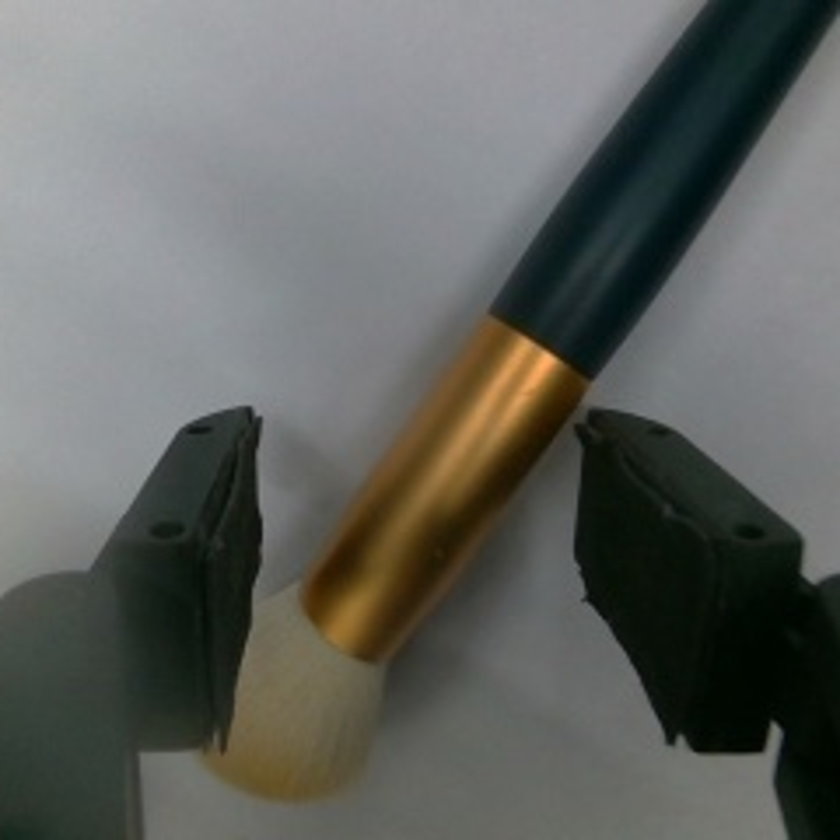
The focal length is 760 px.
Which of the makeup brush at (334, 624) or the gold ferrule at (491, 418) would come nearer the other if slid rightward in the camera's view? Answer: the makeup brush
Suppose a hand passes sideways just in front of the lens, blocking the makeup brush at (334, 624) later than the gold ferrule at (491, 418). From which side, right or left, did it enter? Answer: right
